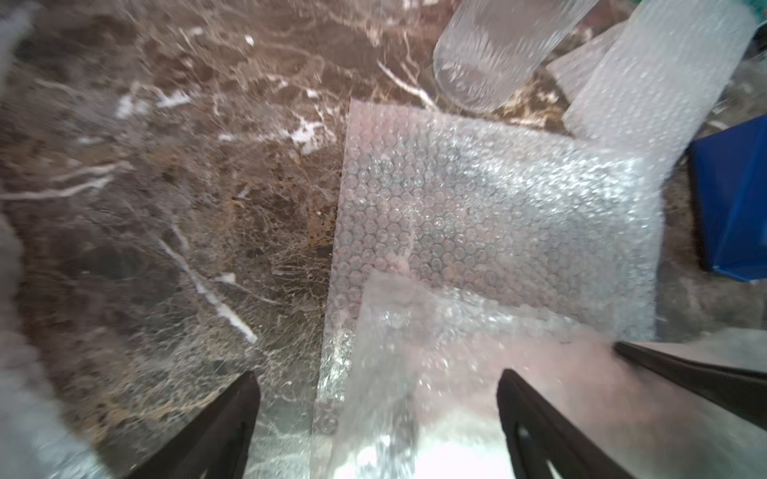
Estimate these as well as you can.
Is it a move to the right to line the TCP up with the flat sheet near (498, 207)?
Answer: Yes.
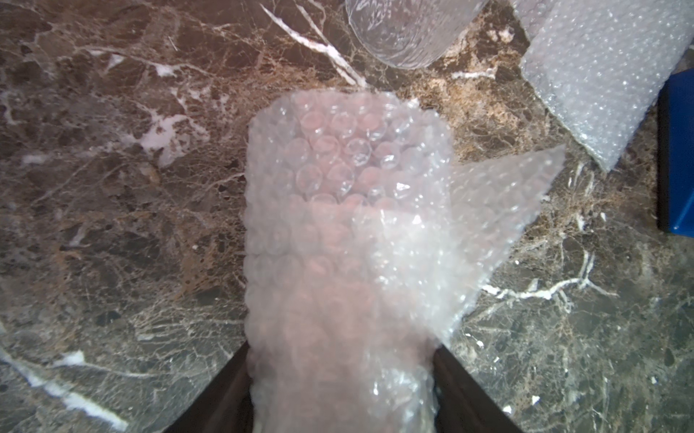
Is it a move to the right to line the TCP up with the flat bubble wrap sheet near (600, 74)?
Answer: Yes.
